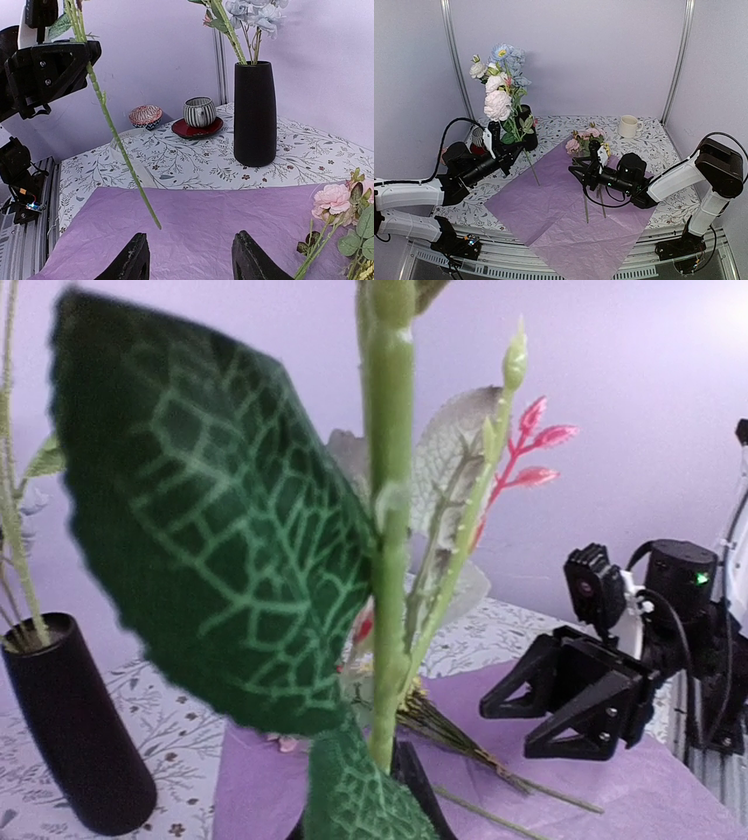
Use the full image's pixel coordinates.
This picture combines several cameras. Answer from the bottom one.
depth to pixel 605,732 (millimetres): 217
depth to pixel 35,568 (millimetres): 407
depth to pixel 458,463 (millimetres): 91
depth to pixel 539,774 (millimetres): 370
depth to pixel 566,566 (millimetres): 235
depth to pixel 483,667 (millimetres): 580
